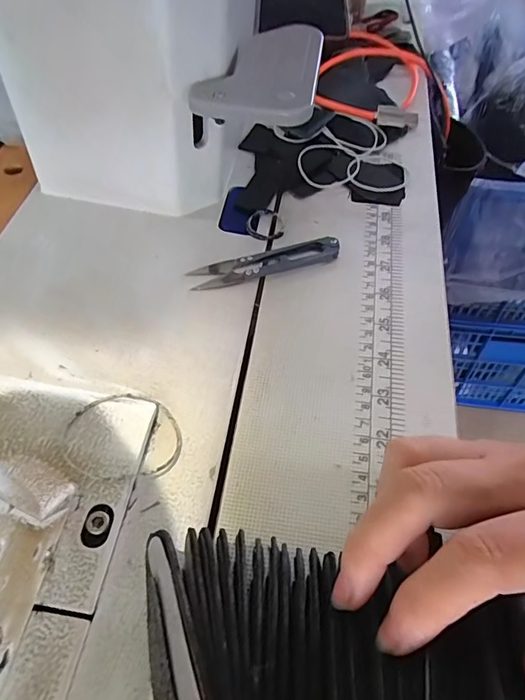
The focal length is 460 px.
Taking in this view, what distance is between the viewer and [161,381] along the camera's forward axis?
0.842 feet

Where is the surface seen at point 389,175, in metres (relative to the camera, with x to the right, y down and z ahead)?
(0.098, -0.135, 0.353)

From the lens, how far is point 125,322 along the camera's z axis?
0.915 ft

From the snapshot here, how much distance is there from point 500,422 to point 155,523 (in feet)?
3.292

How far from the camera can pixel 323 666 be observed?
143mm

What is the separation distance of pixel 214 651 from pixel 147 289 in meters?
0.213

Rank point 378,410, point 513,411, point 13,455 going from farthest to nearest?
point 513,411, point 378,410, point 13,455

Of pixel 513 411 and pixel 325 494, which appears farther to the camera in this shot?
pixel 513 411

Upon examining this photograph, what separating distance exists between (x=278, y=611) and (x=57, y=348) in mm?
187

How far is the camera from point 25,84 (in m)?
0.266

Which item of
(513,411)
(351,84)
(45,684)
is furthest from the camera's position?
(513,411)

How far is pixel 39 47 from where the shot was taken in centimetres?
24.7

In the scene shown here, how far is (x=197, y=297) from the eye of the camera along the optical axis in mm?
292

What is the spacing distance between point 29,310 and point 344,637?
0.239 m

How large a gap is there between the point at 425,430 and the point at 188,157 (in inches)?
8.84

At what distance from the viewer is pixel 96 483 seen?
21.4 centimetres

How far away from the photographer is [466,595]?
129 mm

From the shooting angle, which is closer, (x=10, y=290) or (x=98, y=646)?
(x=98, y=646)

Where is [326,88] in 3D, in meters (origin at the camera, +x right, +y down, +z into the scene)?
(0.057, -0.233, 0.405)

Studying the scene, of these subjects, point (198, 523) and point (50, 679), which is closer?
point (50, 679)

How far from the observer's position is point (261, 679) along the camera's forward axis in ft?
0.446

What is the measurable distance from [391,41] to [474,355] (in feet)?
2.060

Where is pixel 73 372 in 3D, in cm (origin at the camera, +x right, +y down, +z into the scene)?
(-10.6, 1.3, 25.5)
